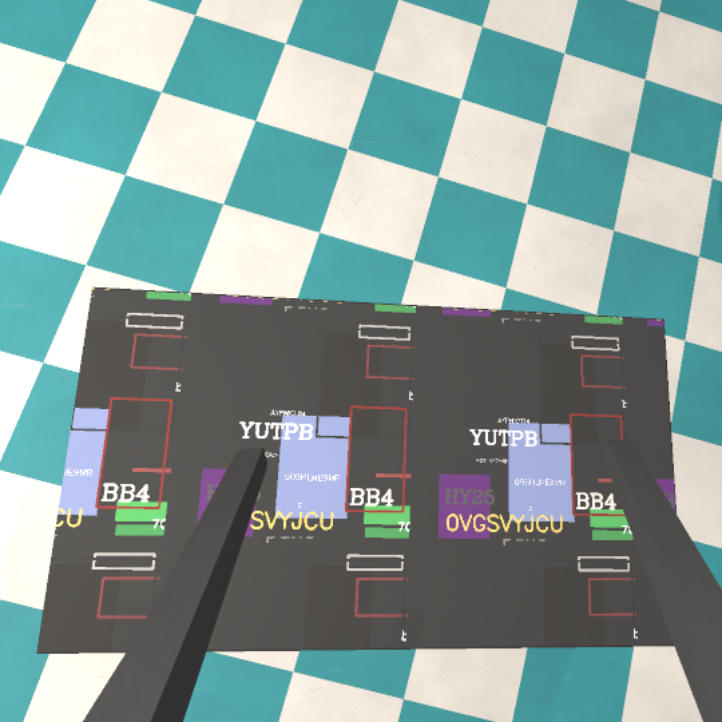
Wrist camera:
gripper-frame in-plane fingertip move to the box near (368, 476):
Left: 24 mm and down: 58 mm.
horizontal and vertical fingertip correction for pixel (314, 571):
Left: 43 mm and down: 81 mm.
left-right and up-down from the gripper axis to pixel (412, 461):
Left: 8 mm and down: 55 mm.
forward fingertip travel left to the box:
59 mm.
